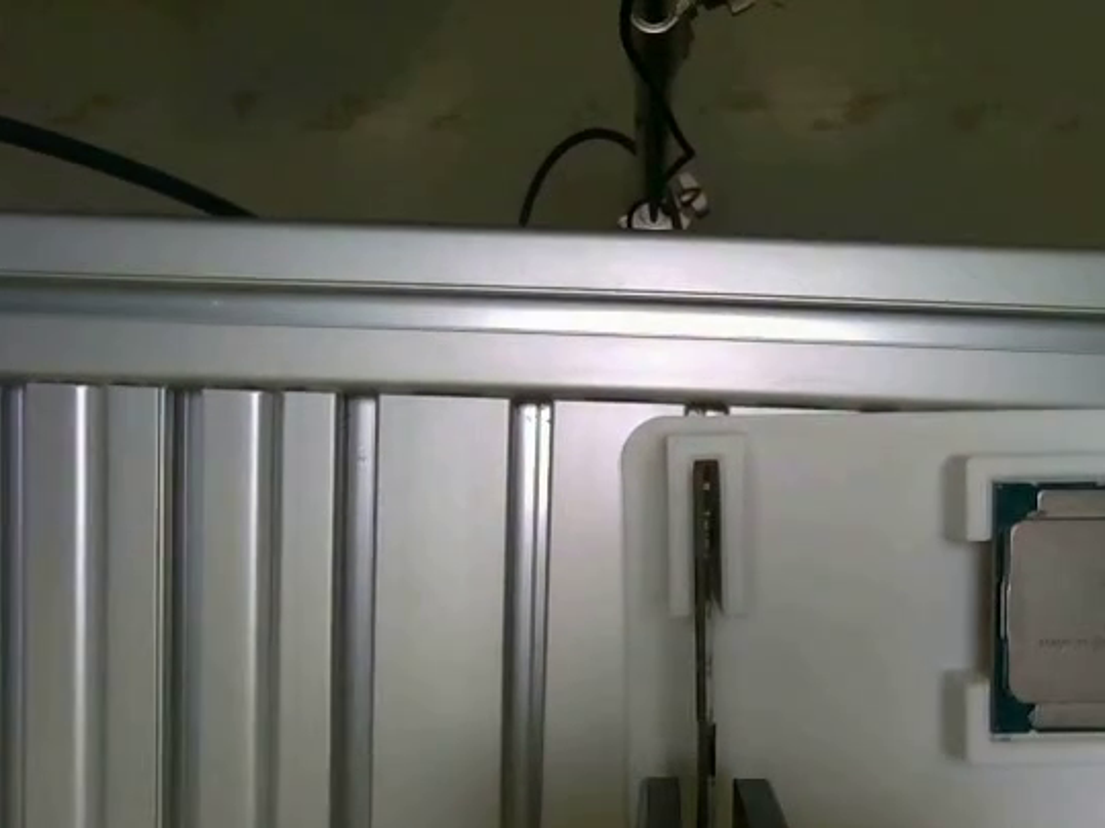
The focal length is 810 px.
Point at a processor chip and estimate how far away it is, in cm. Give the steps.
Position in the image: (1103, 564)
Opposite edges: (1102, 486), (1102, 728)
Span in the image = 728 - 486 = 242 px
True span ~ 5.0 cm
Depth = focal length * true span / span in the image = 810 * 5.0 / 242 = 16.7 cm
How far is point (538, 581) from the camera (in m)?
0.19
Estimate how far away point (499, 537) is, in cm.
18.5
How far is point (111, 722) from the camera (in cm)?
18.5
